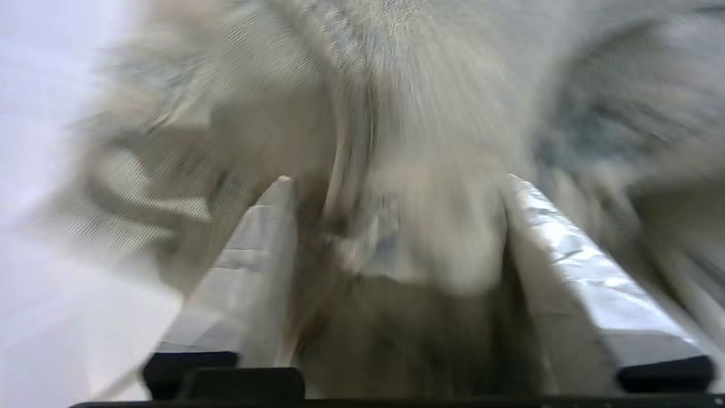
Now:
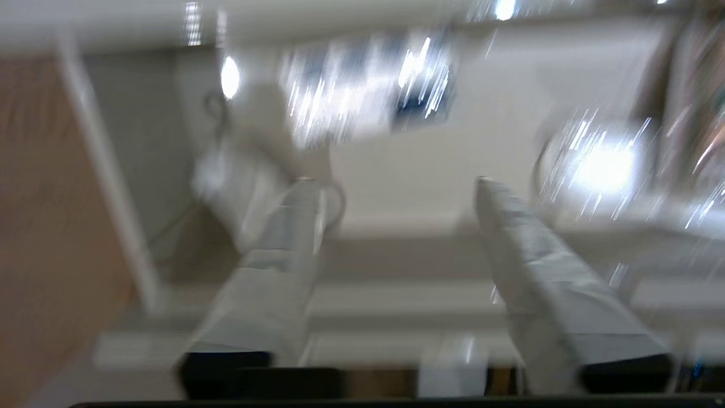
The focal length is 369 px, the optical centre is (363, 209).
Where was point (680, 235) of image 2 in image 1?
out of view
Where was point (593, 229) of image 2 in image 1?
out of view
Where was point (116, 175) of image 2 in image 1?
out of view
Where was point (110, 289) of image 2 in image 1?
out of view
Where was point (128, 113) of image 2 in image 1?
out of view
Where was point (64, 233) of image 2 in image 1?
out of view
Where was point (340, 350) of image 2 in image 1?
out of view
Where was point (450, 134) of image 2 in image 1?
out of view
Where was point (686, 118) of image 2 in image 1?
out of view
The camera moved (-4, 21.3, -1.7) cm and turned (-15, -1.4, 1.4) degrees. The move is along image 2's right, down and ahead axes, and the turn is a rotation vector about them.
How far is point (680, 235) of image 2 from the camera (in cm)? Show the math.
Same point in image 1: out of view, so can't triangulate
Depth by eye ≈ 45.6 cm
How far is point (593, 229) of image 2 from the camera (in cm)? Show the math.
Same point in image 1: out of view, so can't triangulate
Depth by eye ≈ 49.8 cm
